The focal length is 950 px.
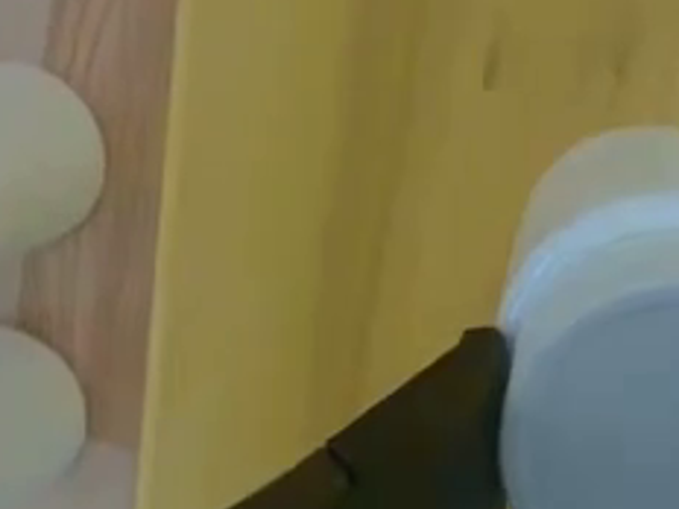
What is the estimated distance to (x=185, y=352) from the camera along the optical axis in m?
0.159

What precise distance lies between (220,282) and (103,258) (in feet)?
0.233

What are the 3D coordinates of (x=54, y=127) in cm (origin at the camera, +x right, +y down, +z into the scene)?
(-5.5, -2.6, 20.8)

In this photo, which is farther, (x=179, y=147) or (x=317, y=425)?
(x=317, y=425)

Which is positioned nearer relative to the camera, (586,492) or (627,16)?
(586,492)

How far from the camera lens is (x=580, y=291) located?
3.50 inches

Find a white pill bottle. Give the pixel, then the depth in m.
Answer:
(671, 413), 0.084 m

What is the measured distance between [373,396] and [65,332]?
71 millimetres

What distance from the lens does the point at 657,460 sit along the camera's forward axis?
0.282ft

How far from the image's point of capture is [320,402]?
0.728ft

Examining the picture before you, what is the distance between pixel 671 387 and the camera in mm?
84

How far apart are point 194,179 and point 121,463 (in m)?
0.113

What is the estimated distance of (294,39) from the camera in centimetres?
17.4

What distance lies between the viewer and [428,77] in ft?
0.654

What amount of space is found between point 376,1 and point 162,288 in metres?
0.082

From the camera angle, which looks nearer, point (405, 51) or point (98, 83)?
point (405, 51)

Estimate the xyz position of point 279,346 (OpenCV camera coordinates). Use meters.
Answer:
(-0.011, 0.018, 0.199)

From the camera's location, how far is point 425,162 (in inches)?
8.02
